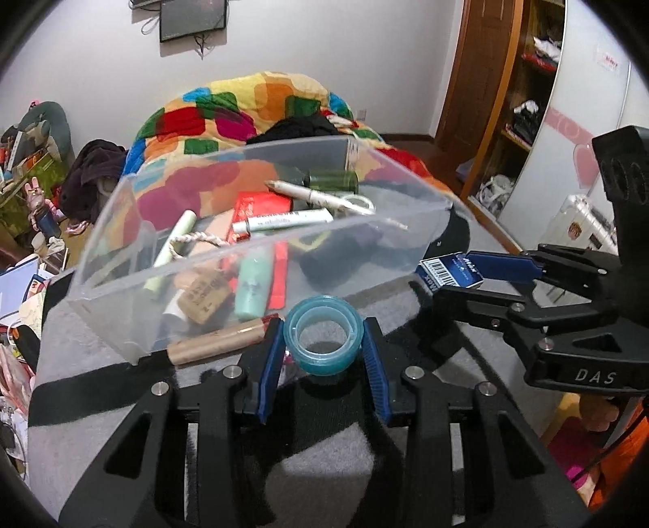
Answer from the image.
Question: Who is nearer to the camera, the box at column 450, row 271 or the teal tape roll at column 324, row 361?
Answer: Between the box at column 450, row 271 and the teal tape roll at column 324, row 361, the one closer to the camera is the teal tape roll.

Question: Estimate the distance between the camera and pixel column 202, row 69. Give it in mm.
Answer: The depth at pixel column 202, row 69 is 1044 mm.

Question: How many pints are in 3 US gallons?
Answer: 3 US gallons is 24 US pints.

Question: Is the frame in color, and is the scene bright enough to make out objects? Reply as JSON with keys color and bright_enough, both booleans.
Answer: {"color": true, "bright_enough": true}

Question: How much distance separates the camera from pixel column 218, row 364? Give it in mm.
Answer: From the look of it, pixel column 218, row 364 is 141 mm from the camera.

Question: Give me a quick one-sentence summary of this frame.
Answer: A wrist-camera view of black gripper jaws around a roll of tape, with a clear plastic bin of small items behind it in a cluttered bedroom.

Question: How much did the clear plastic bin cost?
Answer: I can't tell the bin's price from a photo.

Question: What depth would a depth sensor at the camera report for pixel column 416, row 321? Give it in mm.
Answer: Pixel column 416, row 321 is at a depth of 173 mm.

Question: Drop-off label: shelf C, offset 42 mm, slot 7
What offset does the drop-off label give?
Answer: The label gives an offset of 42 mm.

